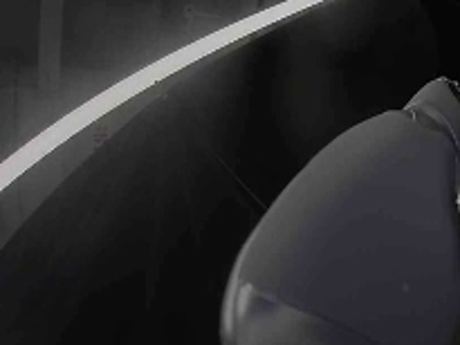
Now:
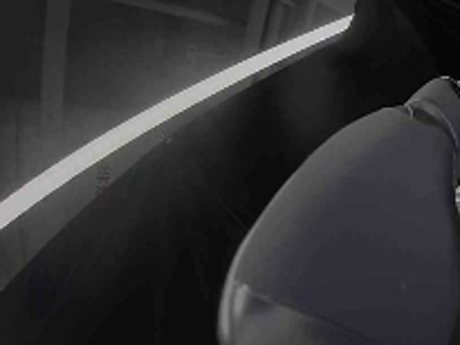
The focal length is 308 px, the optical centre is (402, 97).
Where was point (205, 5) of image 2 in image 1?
out of view
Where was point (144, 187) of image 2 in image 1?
[141, 142]
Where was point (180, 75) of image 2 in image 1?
[178, 34]
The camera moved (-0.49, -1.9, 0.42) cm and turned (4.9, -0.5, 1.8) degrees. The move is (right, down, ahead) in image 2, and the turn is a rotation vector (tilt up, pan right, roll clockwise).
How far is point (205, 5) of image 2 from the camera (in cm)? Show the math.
Same point in image 1: out of view, so can't triangulate
Depth ≈ 184.9 cm
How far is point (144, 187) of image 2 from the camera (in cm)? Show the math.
Same point in image 1: (141, 142)
Lens distortion: too large to triangulate
Depth ≈ 66.8 cm
